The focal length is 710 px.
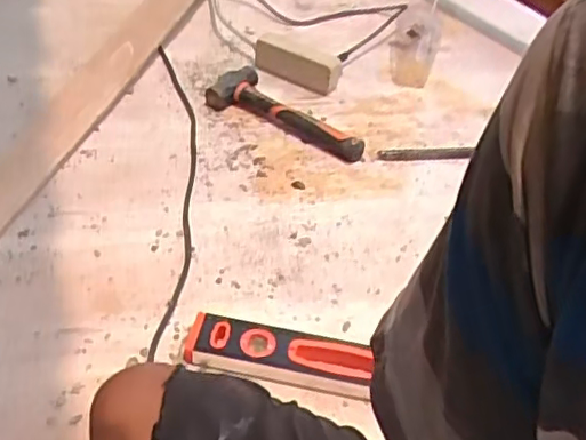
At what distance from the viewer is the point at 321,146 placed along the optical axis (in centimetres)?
112.8

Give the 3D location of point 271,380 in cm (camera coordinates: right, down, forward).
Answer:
(-2.5, 18.1, 80.0)

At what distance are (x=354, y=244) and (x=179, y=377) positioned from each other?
0.400m

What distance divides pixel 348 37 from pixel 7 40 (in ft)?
1.978

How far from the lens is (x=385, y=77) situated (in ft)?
4.238

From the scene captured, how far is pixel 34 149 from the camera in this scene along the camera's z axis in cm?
103.0

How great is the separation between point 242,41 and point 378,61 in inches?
9.99

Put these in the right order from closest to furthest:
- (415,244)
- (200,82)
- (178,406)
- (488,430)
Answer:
(488,430) < (178,406) < (415,244) < (200,82)

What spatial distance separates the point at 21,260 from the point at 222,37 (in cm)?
61.7

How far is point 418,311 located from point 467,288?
0.065 m

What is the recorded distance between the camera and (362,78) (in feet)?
4.171

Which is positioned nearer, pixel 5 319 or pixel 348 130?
pixel 5 319

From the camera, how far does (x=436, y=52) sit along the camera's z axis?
1.340 metres

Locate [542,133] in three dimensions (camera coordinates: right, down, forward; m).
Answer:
(0.085, -0.030, 0.243)

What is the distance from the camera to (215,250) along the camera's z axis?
0.935 metres

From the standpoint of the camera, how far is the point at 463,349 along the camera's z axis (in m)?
0.299

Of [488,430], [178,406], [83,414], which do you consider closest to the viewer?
[488,430]

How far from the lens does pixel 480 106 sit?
4.076 ft

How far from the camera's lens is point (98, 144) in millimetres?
1022

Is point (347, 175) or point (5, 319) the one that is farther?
point (347, 175)

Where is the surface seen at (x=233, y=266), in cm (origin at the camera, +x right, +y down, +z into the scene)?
(-7.8, 6.1, 92.3)

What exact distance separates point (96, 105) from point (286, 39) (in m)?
0.368

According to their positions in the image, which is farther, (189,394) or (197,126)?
(197,126)
